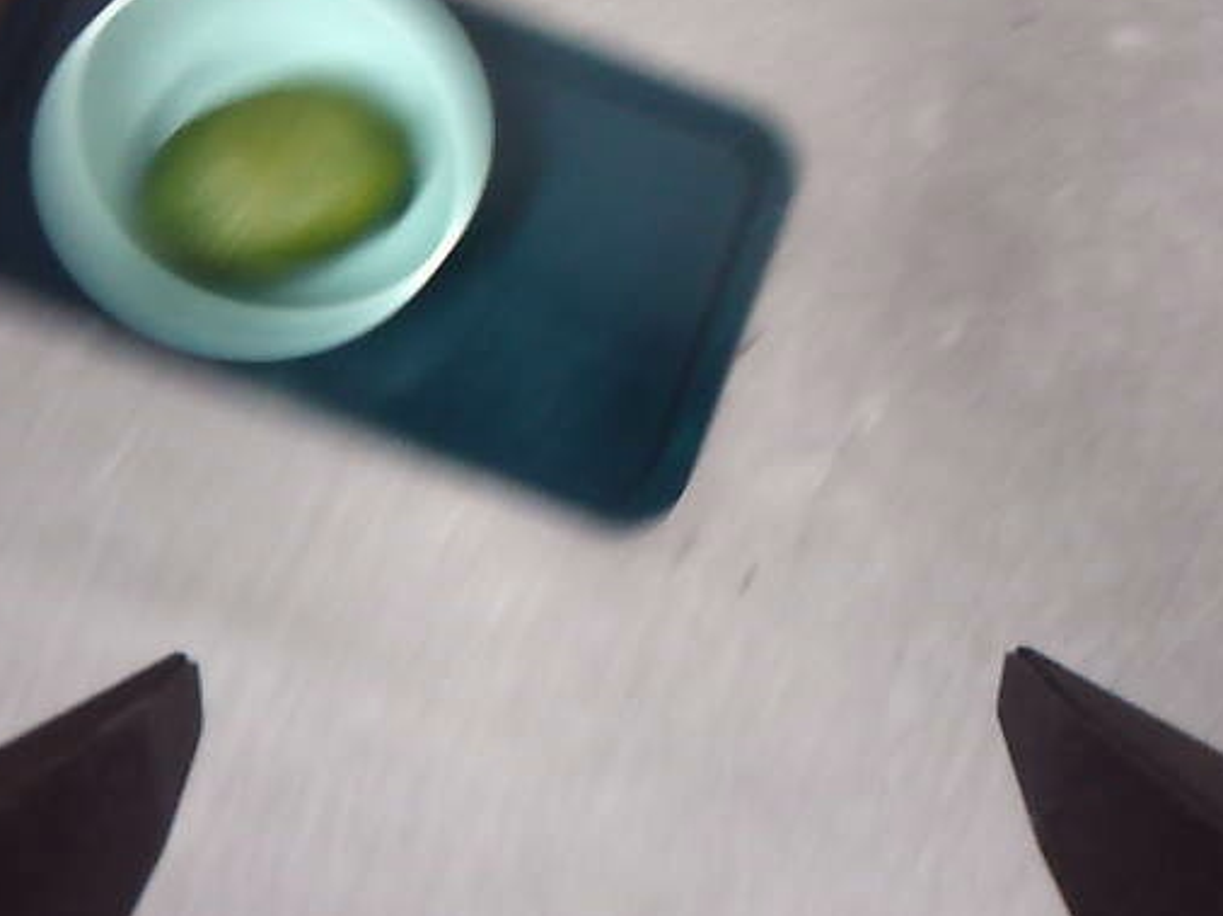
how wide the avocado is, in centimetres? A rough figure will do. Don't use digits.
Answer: Five centimetres.
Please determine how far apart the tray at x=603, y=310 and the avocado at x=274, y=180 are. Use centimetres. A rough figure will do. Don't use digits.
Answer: Twelve centimetres.
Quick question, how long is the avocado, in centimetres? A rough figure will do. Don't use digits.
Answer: Eight centimetres.
